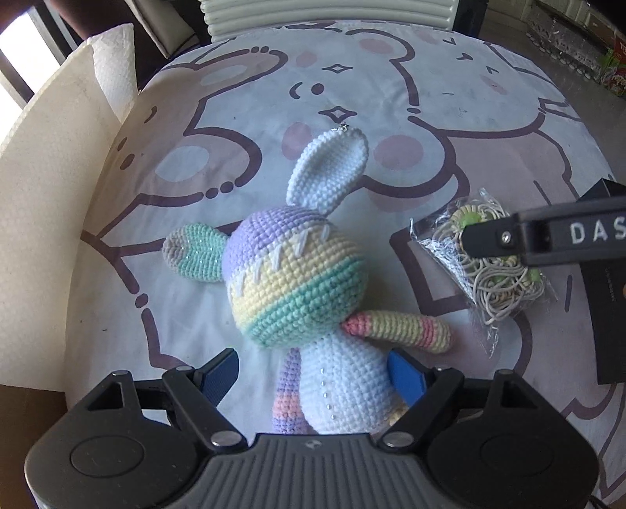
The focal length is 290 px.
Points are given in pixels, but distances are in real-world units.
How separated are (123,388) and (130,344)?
6.23 inches

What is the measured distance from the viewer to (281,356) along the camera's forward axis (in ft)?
0.630

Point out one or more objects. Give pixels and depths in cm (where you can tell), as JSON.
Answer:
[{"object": "white foam board", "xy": [51, 219]}, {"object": "paper towel roll", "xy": [114, 66]}, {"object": "pastel crocheted bunny", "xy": [301, 289], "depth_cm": 13.3}, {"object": "cartoon-bear cloth", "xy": [391, 98], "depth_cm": 26.0}]

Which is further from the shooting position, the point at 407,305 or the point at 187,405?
the point at 407,305

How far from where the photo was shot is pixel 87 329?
0.712 feet

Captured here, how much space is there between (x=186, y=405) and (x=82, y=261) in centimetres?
27.6

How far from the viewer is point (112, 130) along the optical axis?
29.7cm

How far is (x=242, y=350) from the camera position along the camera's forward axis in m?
0.196

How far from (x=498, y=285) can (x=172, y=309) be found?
23.7 centimetres

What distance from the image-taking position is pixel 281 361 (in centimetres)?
19.1

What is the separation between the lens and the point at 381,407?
13.3 cm

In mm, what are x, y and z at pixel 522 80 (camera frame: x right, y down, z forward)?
(329, -322, 279)

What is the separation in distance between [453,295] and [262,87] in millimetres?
299

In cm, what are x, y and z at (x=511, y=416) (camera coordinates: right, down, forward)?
(5.4, 3.5, 6.0)

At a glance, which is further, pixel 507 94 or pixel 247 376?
pixel 507 94

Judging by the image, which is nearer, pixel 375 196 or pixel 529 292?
pixel 529 292

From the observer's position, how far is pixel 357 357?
0.141 m

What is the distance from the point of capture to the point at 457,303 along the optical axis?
192mm
